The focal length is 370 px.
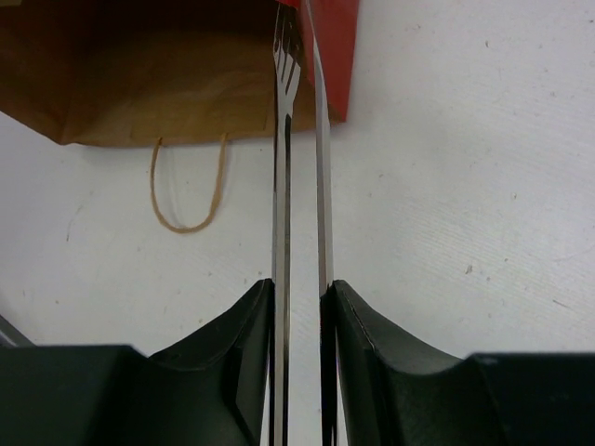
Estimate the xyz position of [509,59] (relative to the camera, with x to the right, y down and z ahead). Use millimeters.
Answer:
(163, -136, 289)

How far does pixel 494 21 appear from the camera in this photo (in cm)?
29.7

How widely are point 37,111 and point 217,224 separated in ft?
0.72

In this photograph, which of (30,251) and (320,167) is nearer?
(320,167)

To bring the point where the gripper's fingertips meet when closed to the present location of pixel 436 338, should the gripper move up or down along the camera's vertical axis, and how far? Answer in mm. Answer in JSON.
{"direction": "down", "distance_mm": 65}

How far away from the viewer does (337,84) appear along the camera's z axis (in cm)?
28.7

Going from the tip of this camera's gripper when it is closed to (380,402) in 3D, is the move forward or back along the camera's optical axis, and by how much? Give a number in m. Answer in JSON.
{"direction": "back", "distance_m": 0.090}

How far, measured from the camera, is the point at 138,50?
1.274 feet

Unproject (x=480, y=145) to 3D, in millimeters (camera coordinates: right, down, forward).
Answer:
(138, -66, 286)

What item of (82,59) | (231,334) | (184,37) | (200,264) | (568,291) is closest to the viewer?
(231,334)

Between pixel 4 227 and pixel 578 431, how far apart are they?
1.784ft

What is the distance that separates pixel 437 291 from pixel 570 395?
0.26 metres

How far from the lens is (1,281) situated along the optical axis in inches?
16.21

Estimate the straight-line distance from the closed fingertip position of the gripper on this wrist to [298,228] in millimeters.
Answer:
170

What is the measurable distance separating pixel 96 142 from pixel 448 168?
35.4 cm

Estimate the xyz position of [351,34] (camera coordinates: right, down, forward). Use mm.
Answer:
(40, -167, 313)

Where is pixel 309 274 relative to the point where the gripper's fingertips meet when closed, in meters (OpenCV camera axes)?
(0.005, 0.021, 0.161)

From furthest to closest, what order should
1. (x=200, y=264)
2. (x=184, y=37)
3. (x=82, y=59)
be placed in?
(x=82, y=59), (x=184, y=37), (x=200, y=264)

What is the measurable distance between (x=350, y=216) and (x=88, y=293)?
281 mm

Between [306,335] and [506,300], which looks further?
[306,335]

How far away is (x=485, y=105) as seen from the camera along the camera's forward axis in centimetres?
28.9

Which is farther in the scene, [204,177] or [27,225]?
[27,225]

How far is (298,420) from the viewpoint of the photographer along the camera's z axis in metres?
0.29

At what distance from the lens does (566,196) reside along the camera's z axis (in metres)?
0.26

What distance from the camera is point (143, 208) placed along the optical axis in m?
0.37

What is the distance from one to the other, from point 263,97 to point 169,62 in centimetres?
11.6

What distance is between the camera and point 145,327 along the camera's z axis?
0.35 metres
